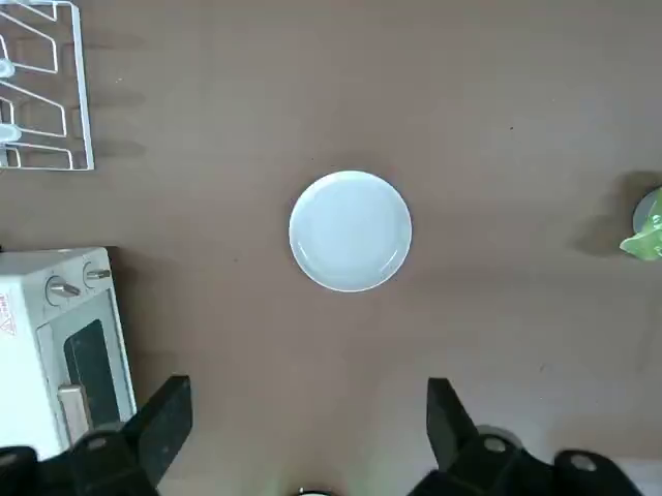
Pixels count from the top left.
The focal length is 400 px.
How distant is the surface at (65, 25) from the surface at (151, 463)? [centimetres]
approx. 67.6 centimetres
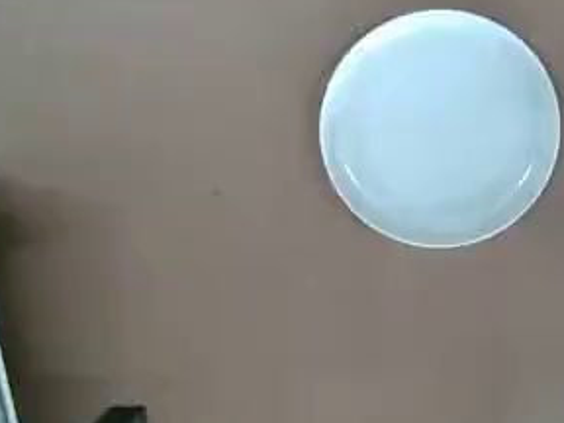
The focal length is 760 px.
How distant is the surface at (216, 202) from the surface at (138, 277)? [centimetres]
approx. 9.3 centimetres
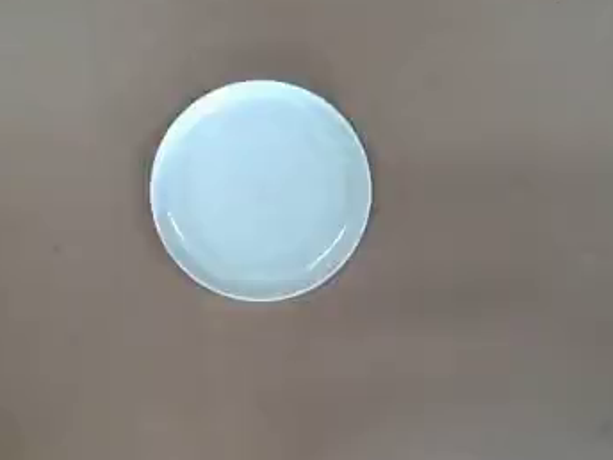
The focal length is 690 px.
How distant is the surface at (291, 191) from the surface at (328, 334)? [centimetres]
approx. 13.7 centimetres
